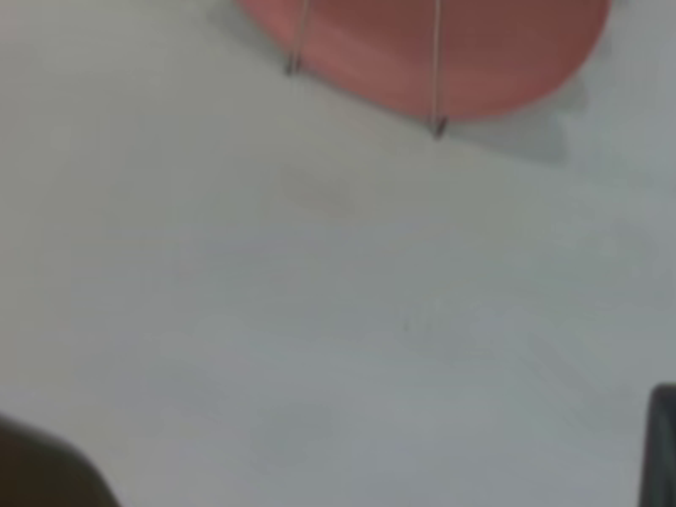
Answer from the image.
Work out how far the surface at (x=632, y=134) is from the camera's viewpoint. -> around 521 millimeters
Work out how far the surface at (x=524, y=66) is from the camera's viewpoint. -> around 467 millimeters
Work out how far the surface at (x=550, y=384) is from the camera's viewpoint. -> around 456 millimeters
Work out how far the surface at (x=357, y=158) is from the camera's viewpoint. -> around 507 millimeters
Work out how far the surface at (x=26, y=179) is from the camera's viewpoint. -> around 492 millimeters
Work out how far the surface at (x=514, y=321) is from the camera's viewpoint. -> around 469 millimeters
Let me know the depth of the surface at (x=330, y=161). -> around 505 millimeters
